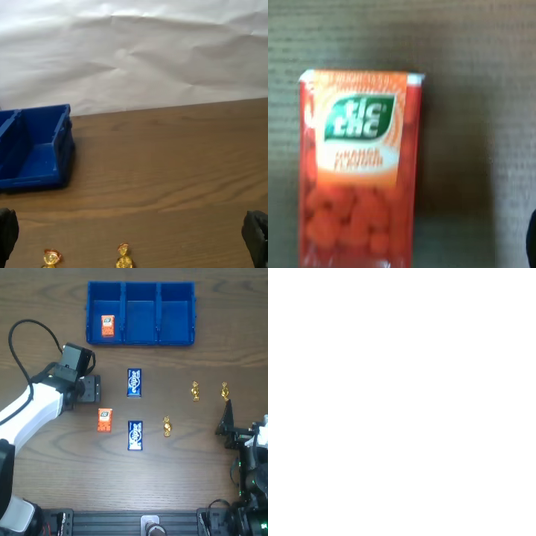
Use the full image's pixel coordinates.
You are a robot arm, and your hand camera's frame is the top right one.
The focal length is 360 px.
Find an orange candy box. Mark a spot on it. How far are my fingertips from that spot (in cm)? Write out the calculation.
Where the fingertips would meet: at (382, 231), depth ~ 9.6 cm
Orange candy box: at (359, 169), depth ~ 11.1 cm
Ahead = object depth - fingertip depth = 11.1 - 9.6 = 1.5 cm
Right of the fingertips ~ -0.7 cm
Down from the fingertips ~ -1.4 cm
Total distance = sqrt(ahead**2 + right**2 + down**2) = sqrt(1.5**2 + (-0.7)**2 + (-1.4)**2) = 2.2 cm
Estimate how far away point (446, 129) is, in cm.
12.3
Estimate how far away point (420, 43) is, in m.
0.122
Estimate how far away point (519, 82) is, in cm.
12.1
